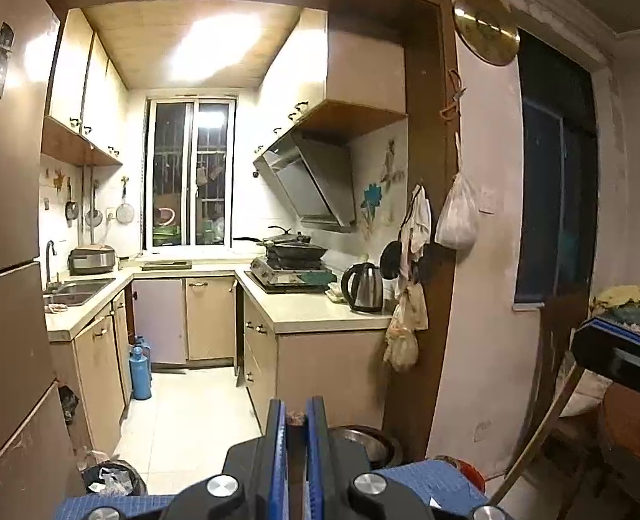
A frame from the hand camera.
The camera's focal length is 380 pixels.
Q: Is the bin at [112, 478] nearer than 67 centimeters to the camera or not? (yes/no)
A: no
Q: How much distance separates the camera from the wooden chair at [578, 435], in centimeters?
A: 126.7 centimeters
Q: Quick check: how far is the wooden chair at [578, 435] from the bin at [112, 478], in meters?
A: 1.954 meters
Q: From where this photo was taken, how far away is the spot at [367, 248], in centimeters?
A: 197.4 centimeters
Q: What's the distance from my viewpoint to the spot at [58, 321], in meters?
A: 1.286 meters
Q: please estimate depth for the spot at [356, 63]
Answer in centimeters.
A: 142.9 centimeters
